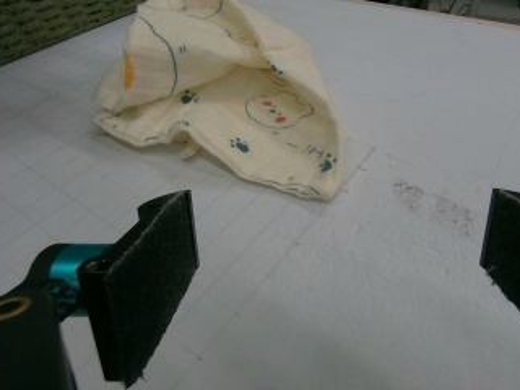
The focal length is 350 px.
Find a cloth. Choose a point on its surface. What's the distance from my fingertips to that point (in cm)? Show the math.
Where the fingertips would meet: at (329, 215), depth ~ 11.2 cm
Cloth: at (215, 86), depth ~ 27.9 cm
Ahead = object depth - fingertip depth = 27.9 - 11.2 = 16.7 cm
Right of the fingertips ~ -7.7 cm
Down from the fingertips ~ -9.2 cm
Total distance = sqrt(ahead**2 + right**2 + down**2) = sqrt(16.7**2 + (-7.7)**2 + (-9.2)**2) = 20.6 cm
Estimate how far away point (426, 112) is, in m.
0.270
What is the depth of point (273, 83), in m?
0.285
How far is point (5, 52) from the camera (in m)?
0.364
